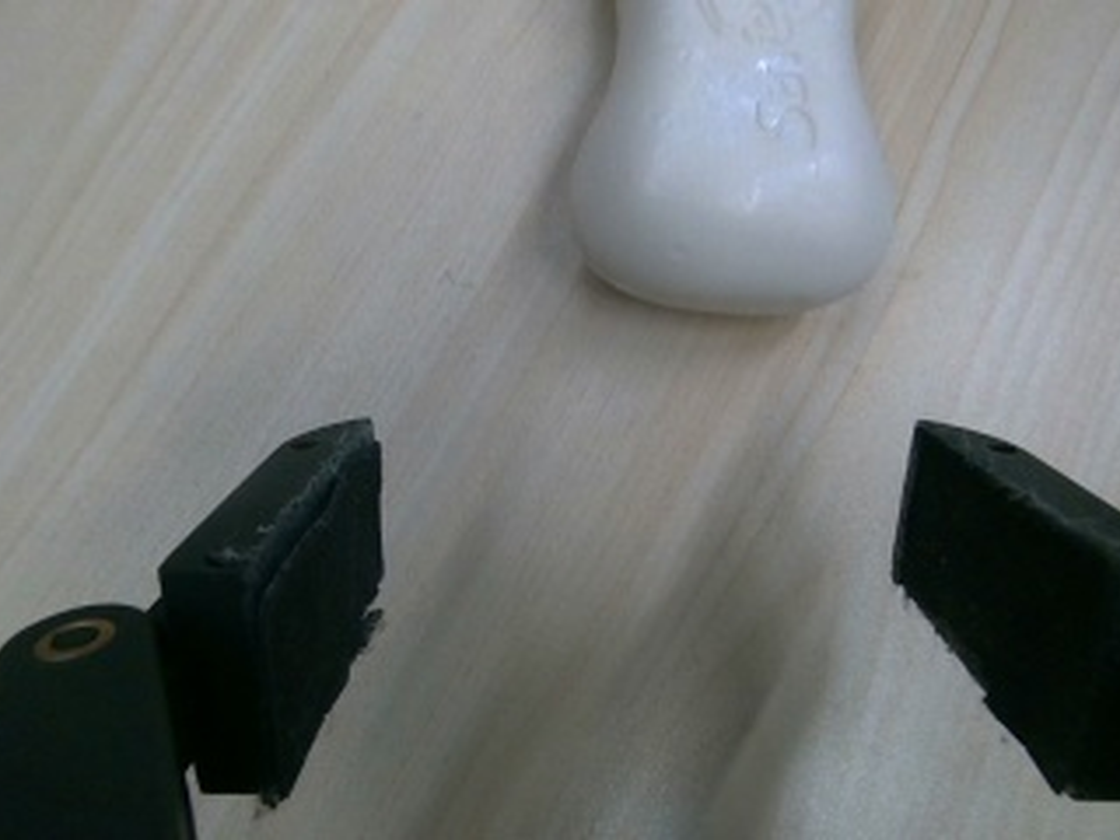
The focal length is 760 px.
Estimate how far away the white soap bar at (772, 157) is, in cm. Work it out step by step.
Physical size ≈ 4.8 cm
Opposite edges: (579, 157), (883, 157)
Size in the image = 883 - 579 = 304 px
Depth = focal length * physical size / size in the image = 760 * 4.8 / 304 = 12.0 cm
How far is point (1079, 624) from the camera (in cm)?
6.8
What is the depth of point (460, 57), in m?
0.149
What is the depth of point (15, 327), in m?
0.137
